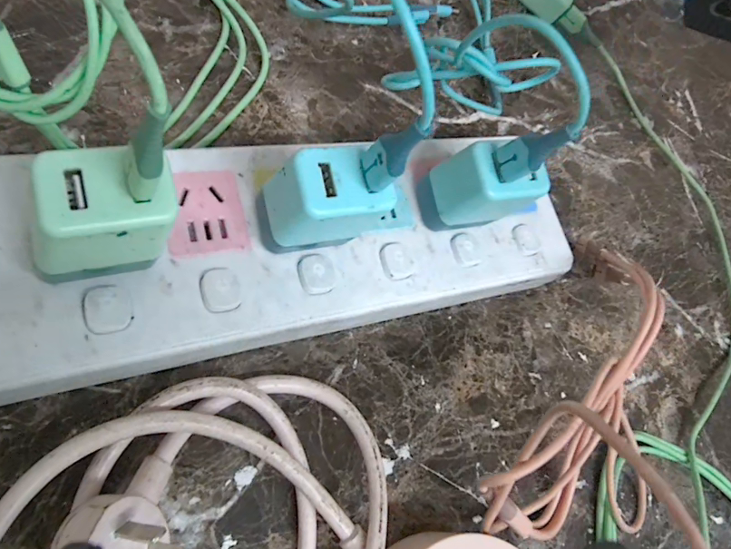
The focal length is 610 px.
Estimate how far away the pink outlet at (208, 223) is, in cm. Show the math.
Physical size ≈ 3.2 cm
Endpoints: (205, 172), (211, 253)
Apparent size = √((211 - 205)² + (253 - 172)²) = 81 px
Depth = focal length × physical size / apparent size = 610 × 3.2 / 81 = 24.1 cm
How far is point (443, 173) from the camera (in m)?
0.27
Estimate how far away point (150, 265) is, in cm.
21.9
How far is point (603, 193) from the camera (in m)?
0.41
